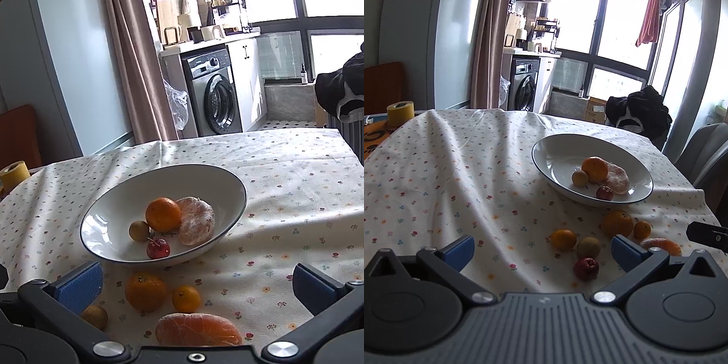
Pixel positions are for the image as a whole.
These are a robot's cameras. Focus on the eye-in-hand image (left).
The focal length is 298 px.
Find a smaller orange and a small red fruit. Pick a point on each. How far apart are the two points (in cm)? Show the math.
Smaller orange: pixel (186, 299), depth ≈ 24.8 cm
Small red fruit: pixel (158, 248), depth ≈ 30.7 cm
Offset in the image plane ≈ 4.7 cm
Depth offset = 30.7 - 24.8 = 5.9 cm
Distance = √(offset in the image plane² + depth offset²) = √(4.7² + 5.9²) = 7.5 cm
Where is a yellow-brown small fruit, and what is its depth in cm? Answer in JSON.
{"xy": [139, 230], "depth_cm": 34.8}
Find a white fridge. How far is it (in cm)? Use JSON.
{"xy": [56, 57], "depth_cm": 98.9}
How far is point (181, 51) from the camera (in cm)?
161.2
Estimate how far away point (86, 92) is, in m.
1.148
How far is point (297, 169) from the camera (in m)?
0.438
